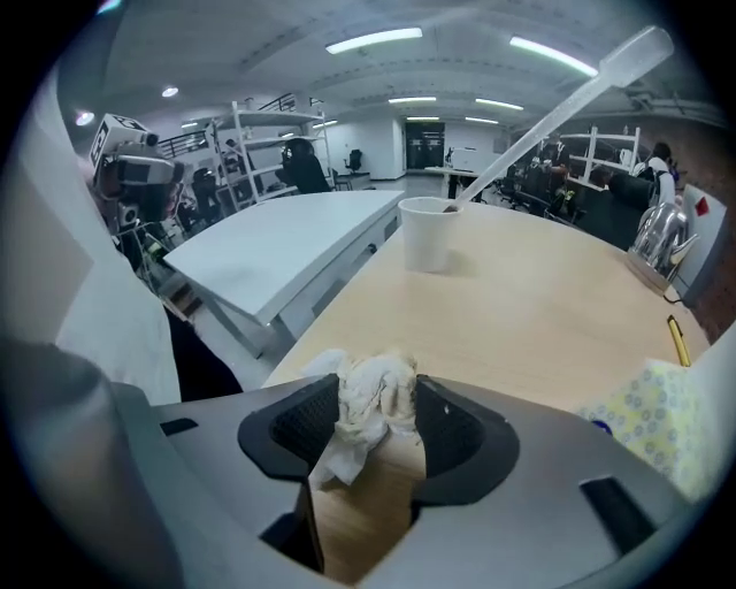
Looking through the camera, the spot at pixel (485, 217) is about 32.1 cm away.
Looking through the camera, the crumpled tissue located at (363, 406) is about 9.5 cm away.
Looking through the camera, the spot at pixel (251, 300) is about 17.8 cm away.
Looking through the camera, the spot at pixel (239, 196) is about 216.6 cm away.
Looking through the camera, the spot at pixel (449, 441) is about 6.0 cm away.
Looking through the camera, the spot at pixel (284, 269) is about 22.0 cm away.
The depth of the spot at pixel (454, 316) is 13.9 cm.
